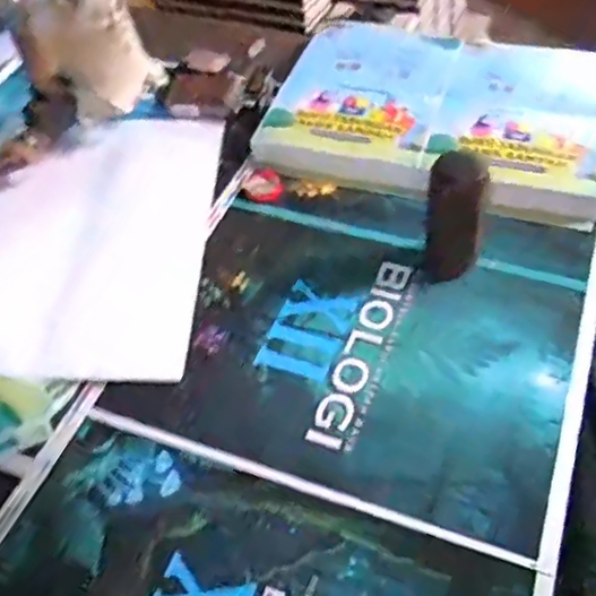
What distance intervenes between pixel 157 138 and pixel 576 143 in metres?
0.399

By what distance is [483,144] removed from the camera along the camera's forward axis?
57.8cm

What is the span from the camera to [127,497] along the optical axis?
440 millimetres

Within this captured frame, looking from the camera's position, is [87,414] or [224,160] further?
[224,160]

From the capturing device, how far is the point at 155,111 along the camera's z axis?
26.10 inches

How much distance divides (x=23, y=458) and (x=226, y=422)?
131 millimetres

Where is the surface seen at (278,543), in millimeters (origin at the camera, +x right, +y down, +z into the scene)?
(-11, 146, 409)

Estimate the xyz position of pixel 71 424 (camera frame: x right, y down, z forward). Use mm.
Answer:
(-151, 85, 471)

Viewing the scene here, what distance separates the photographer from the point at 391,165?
0.591 metres

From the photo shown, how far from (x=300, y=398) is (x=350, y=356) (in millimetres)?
48

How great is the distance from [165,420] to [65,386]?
75 mm

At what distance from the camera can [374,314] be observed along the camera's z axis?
51.0 cm

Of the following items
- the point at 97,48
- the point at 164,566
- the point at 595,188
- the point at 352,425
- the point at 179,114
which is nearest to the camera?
the point at 164,566

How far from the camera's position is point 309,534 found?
411mm

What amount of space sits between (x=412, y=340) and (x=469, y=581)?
17.0 cm

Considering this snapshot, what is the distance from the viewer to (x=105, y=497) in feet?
1.445

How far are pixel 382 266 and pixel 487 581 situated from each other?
0.801 feet

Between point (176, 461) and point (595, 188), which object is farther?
point (595, 188)

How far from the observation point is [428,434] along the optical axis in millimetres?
448

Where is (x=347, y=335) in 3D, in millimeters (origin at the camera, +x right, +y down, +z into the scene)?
(37, 27, 501)

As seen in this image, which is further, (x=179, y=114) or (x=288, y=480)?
(x=179, y=114)

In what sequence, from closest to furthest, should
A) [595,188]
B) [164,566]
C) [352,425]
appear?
[164,566] → [352,425] → [595,188]

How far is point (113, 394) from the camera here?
48.8cm
